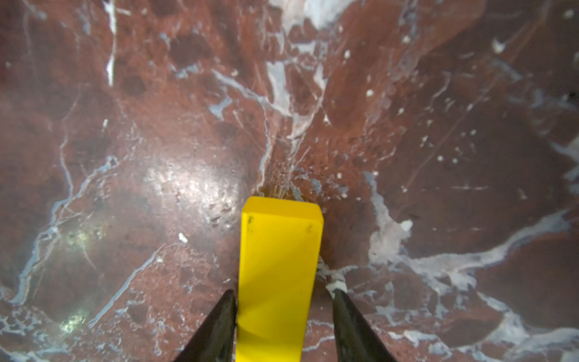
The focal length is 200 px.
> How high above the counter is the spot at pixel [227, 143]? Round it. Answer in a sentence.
It's 0 centimetres up.
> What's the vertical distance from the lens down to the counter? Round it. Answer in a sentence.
It's 8 centimetres up.
